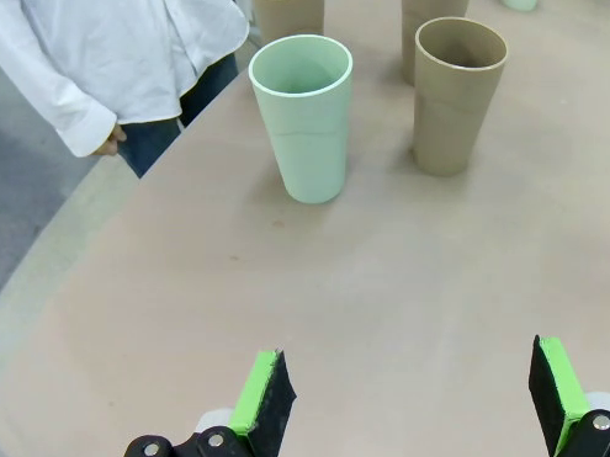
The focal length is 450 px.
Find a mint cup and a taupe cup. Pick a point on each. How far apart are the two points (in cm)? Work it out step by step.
Mint cup: pixel (302, 73), depth ≈ 41.3 cm
Taupe cup: pixel (460, 54), depth ≈ 44.0 cm
Gap across the image ≈ 16.3 cm
Depth gap = 44.0 - 41.3 = 2.7 cm
Total distance = sqrt(gap across the image^2 + depth gap^2) = sqrt(16.3^2 + 2.7^2) = 16.5 cm
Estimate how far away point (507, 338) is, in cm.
39.6
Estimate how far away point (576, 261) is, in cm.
44.1
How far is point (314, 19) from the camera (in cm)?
47.6
